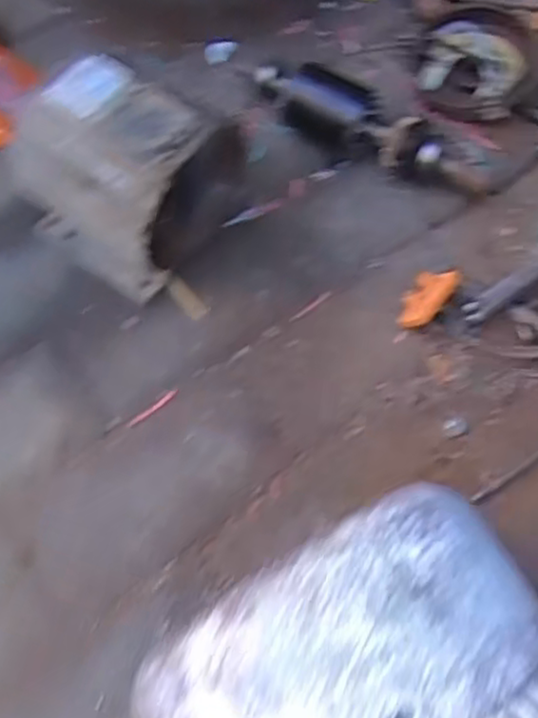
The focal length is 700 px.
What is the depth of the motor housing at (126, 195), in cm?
68.5
